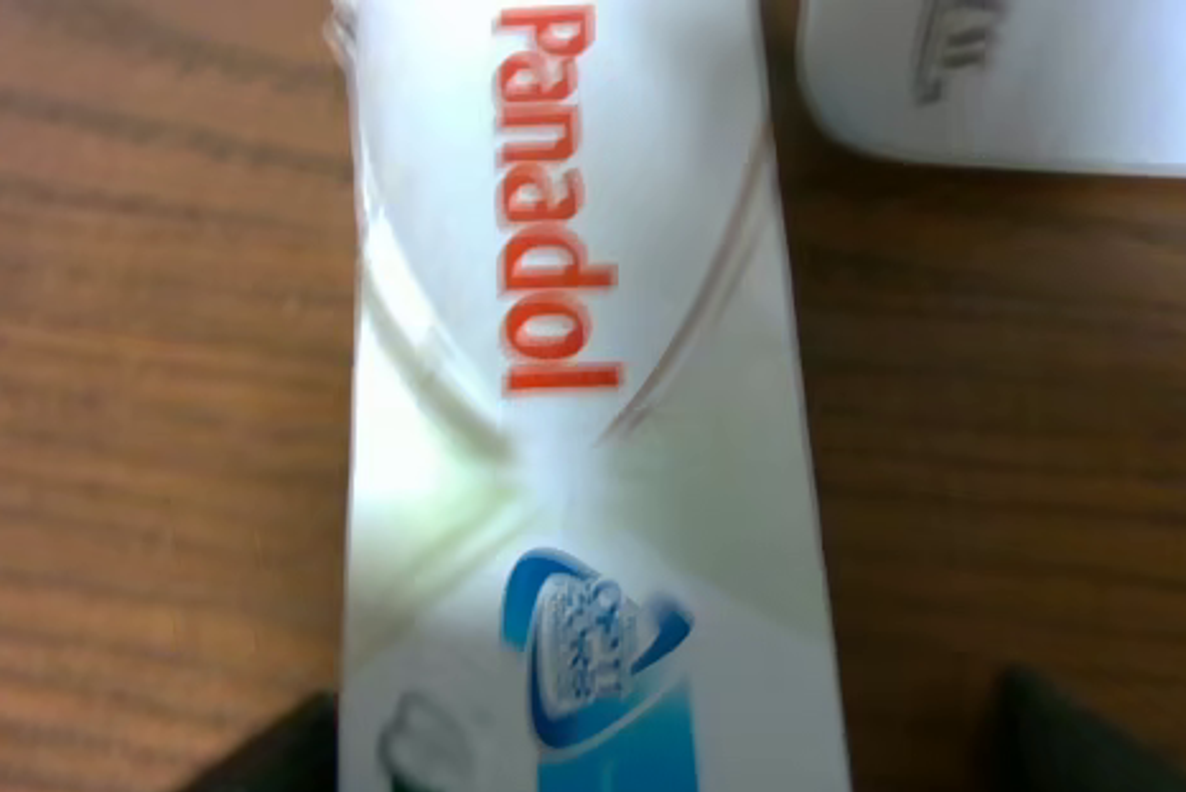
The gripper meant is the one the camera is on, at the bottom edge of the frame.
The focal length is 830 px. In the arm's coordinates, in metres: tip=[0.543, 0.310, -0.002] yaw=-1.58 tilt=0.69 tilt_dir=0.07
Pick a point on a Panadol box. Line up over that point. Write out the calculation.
Panadol box: at (594, 737)
Going straight down, the gripper lands at: (649, 758)
Gap right in the picture ≈ -0.003 m
Gap up in the picture ≈ 0.004 m
Picture right, in the arm's axes = (cos(yaw), sin(yaw)) = (cos(-1.58), sin(-1.58)) = (-0.009, -1.000)
Picture up, in the arm's axes = (-sin(yaw), cos(yaw)) = (1.000, -0.009)
Move = gap right × picture right + gap up × picture up = -0.003 × (-0.009, -1.000) + 0.004 × (1.000, -0.009) = (0.004, 0.003) m
Goal = tip + move = (0.543, 0.310) + (0.004, 0.003) = (0.547, 0.313) m
Distance to move = √(0.004² + 0.003²) = 0.005 m
Lined up already (within 0.02 m)? 0.005 < 0.02, so yes
